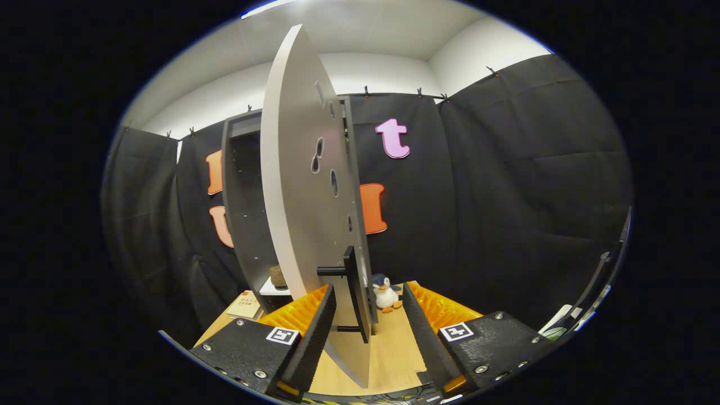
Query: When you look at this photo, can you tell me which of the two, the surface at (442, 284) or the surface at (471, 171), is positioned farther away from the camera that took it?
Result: The surface at (442, 284)
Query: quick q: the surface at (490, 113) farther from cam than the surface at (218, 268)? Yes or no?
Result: No
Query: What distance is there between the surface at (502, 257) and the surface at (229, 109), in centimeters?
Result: 195.1 cm
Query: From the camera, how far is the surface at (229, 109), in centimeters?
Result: 77.9 cm
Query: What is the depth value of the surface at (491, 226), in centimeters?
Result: 84.8 cm
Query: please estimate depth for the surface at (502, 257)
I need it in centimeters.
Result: 77.4 cm
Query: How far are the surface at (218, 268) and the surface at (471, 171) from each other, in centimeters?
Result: 168.3 cm
